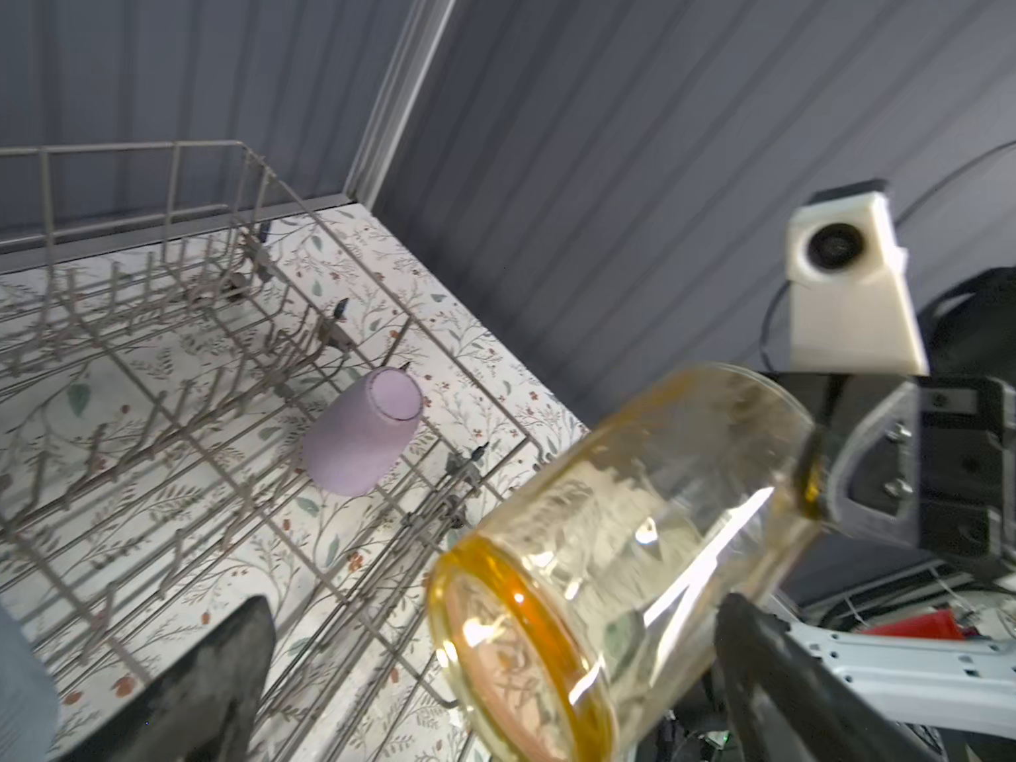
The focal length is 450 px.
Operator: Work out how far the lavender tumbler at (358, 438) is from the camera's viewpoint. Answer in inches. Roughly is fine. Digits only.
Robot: 14
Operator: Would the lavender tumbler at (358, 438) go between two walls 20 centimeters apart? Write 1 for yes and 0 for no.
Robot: 1
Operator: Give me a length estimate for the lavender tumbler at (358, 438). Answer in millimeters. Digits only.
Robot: 121
